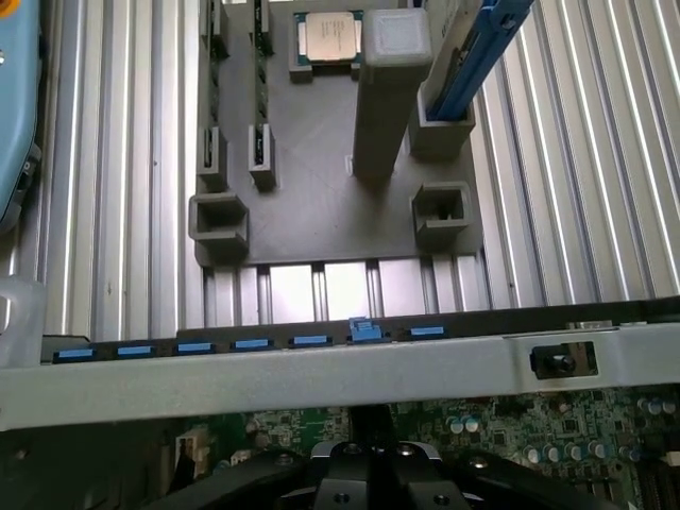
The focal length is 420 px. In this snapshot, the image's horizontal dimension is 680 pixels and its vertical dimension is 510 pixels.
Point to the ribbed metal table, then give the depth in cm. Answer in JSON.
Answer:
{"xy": [595, 211], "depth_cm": 31.6}

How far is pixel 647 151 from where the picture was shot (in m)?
0.328

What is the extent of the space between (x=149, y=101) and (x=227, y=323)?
0.191 metres

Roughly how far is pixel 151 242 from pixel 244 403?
226 millimetres

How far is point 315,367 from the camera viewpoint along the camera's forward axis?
12.1cm

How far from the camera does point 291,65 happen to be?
0.318 meters

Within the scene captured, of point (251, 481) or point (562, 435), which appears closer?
point (251, 481)

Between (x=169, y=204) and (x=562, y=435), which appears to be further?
(x=169, y=204)

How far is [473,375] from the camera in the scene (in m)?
0.121

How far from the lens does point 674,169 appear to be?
0.325 metres

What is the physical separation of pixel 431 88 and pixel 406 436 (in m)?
0.225

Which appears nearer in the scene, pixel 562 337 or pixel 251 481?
pixel 251 481

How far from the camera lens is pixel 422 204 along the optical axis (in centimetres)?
29.2

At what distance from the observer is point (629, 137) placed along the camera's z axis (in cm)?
33.0

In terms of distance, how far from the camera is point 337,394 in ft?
0.392

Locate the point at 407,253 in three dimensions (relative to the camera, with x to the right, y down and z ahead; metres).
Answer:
(0.049, -0.005, 0.301)

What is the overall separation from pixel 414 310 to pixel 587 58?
26.0 cm

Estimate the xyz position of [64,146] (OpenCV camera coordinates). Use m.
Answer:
(-0.215, -0.089, 0.323)
